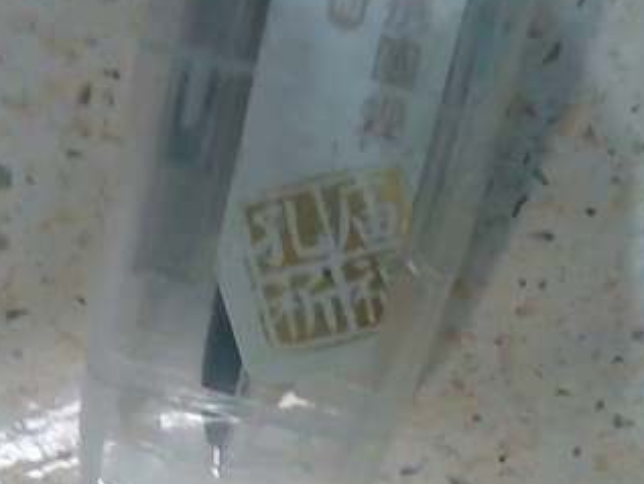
Q: distance between point column 563, row 43 and point column 78, row 363? Report lengths in centimetres. I get 8.6 cm.
camera to point column 575, row 304 distance pls
Report lengths in centimetres. About 11.9 cm.
Point column 78, row 363 is how far from the camera? Report lengths in centimetres. Close to 12.4 cm.
Work out how far point column 382, row 151 is from the camera's viewpoint. Report lengths in centimetres. Around 9.8 cm.
Straight-line distance, point column 596, row 198 to point column 289, row 25? Report lengths in centimetres. Around 5.0 cm.
